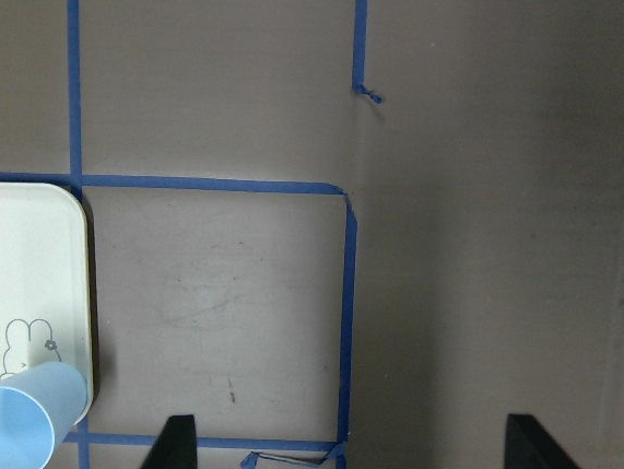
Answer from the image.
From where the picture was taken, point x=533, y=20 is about 422mm away.
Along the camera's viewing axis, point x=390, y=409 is 462mm out.
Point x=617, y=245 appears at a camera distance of 443mm.
